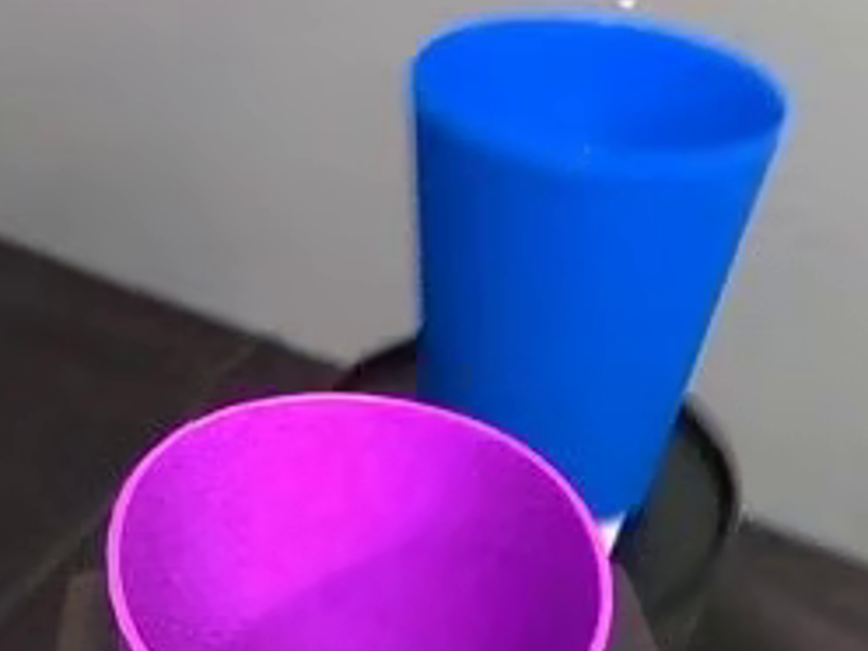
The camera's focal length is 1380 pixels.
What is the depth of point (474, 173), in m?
0.22
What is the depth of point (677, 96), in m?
0.26
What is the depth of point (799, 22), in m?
0.59
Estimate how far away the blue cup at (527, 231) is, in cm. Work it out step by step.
Actual size ~ 5.4 cm
Edge pixels: (417, 190), (718, 304)
Apparent size = sqrt((718 - 417)**2 + (304 - 190)**2) = 322 px
Depth = focal length * actual size / apparent size = 1380 * 5.4 / 322 = 23.1 cm
